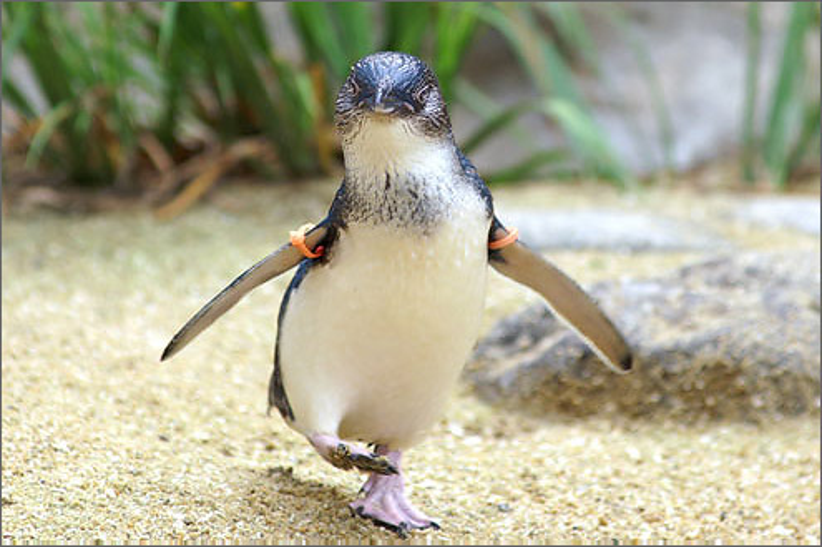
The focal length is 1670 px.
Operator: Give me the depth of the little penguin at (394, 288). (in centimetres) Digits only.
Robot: 110.0
